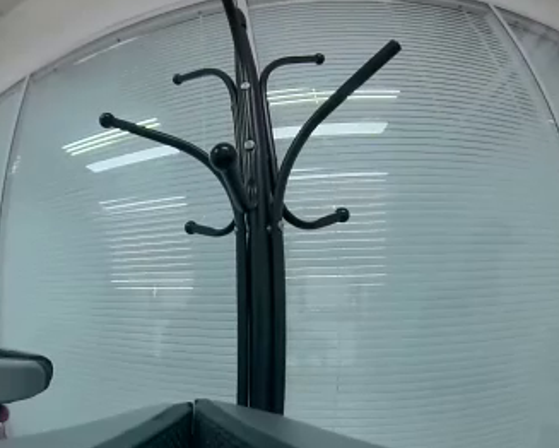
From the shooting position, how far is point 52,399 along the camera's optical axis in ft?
1.788

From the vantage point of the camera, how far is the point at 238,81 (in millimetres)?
392

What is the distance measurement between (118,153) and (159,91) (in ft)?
0.892

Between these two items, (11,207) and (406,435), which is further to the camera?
(11,207)

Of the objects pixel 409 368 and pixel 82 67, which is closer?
pixel 409 368

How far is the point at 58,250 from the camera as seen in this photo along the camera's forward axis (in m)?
0.695

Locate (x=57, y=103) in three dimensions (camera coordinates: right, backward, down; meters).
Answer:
(-0.955, -0.890, -0.625)

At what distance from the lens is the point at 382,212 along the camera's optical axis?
69.7cm

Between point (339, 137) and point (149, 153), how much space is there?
1.894ft

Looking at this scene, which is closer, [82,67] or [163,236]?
[163,236]

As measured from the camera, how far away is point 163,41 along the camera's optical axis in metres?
0.923

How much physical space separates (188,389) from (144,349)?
17.7 centimetres

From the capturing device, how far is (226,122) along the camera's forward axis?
2.594ft

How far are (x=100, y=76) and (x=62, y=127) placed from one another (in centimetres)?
27.9

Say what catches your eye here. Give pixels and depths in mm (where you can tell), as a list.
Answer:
- coat rack (252, 296): 298 mm
- blinds (457, 241)

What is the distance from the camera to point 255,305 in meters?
0.294

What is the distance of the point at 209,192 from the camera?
28.74 inches

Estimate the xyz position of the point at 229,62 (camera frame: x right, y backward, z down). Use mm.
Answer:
(-141, -860, -570)
